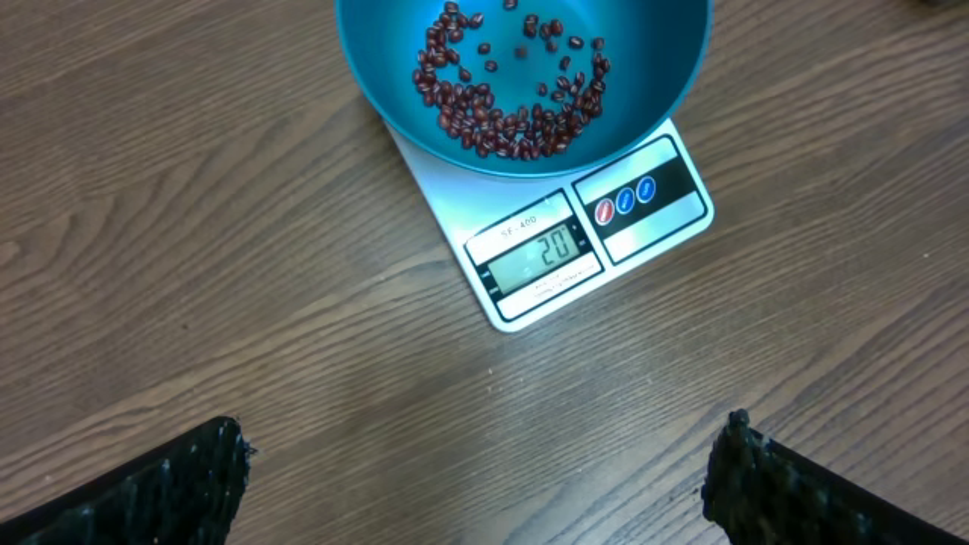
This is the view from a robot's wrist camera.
Q: how far should the hand go to the side and up or down to be in front of the bowl seen at <379, 61>
Roughly is fine. Reply in plain English.
A: Needs 5 cm to the left and 6 cm up to point at the bowl seen at <379, 61>.
Q: How far must I translate sideways so my jaws align with the scale seen at <521, 309>? Roughly is fine. Tell me briefly.
A: Something like 2 cm to the right.
Q: what's the forward distance to the bowl seen at <379, 61> from the fingertips along the gripper's pointing direction
Roughly is fine. Tell me briefly.
A: Looks like 20 cm.
Q: In the approach direction, what's the distance between the fingertips and the scale seen at <521, 309>? Roughly is fine. Tell me briefly.
A: 18 cm from the fingertips.
